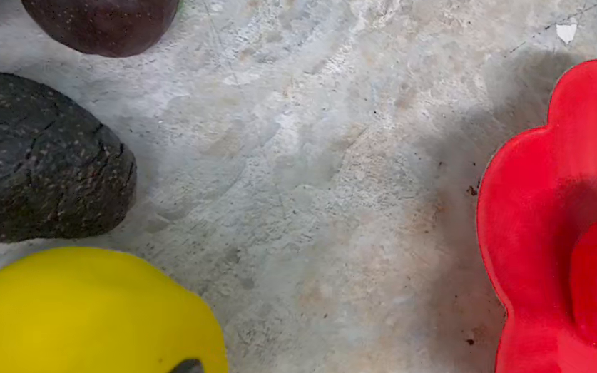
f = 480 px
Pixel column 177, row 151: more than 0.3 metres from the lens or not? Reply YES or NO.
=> NO.
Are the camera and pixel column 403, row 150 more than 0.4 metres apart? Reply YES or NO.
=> NO.
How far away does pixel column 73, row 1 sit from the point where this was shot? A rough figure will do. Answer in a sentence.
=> From where the picture was taken, pixel column 73, row 1 is about 0.22 metres away.
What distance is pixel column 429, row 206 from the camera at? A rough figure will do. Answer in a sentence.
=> The range from the camera to pixel column 429, row 206 is 0.25 metres.
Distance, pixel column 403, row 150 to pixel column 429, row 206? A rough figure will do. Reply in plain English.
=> Straight-line distance, pixel column 403, row 150 to pixel column 429, row 206: 0.03 metres.
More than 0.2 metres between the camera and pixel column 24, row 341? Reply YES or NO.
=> NO.
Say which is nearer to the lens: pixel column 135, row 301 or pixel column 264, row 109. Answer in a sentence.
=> From the camera's viewpoint, the closer of pixel column 135, row 301 and pixel column 264, row 109 is pixel column 135, row 301.
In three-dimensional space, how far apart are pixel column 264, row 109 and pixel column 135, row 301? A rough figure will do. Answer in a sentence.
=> The vector from pixel column 264, row 109 to pixel column 135, row 301 has a length of 0.11 metres.
